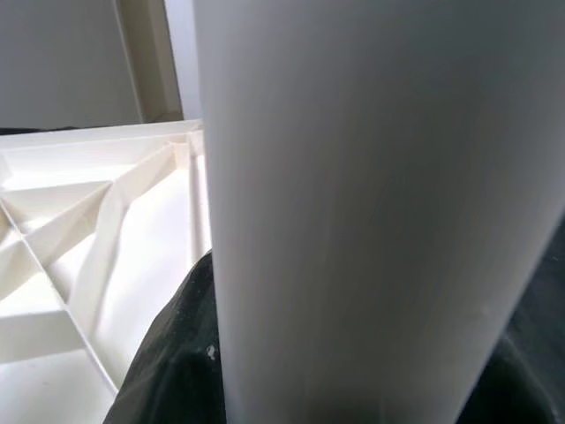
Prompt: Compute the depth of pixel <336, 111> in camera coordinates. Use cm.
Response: 4.4 centimeters

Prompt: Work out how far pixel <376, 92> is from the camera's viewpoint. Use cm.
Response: 4.2 centimeters

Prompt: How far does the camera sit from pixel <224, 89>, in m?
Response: 0.049 meters

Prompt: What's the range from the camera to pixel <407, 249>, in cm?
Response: 5.1 centimeters

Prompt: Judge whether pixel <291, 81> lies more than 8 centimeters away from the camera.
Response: No

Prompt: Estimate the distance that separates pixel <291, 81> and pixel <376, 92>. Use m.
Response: 0.010 meters

